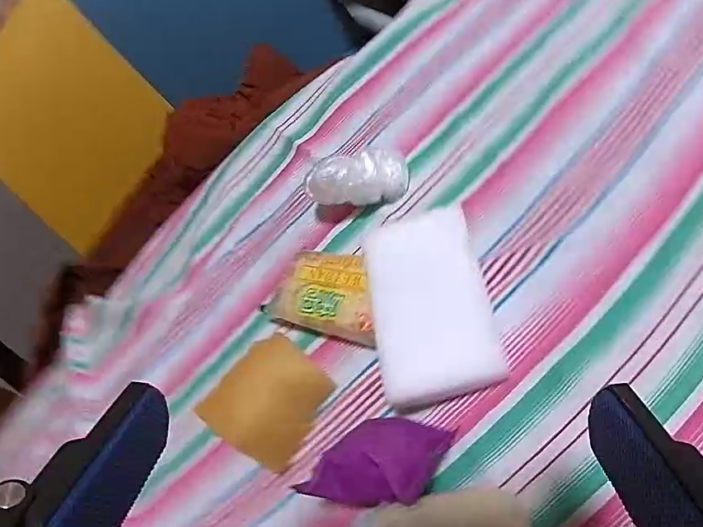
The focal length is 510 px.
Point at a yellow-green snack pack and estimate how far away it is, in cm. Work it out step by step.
Pixel: (326, 299)
Edges: (317, 333), (339, 254)
Size in pixels = √((339 − 317)² + (333 − 254)²) = 82 px
Actual size ≈ 5.0 cm
Depth = focal length × actual size ÷ size in pixels = 510 × 5.0 ÷ 82 = 31.1 cm
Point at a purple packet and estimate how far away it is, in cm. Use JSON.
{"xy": [380, 461], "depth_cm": 19.1}
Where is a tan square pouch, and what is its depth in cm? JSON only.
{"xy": [264, 402], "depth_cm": 25.6}
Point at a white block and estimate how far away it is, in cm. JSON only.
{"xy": [433, 311], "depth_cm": 23.4}
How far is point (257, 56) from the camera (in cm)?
75.0
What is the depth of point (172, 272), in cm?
44.4
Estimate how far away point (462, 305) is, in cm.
23.2
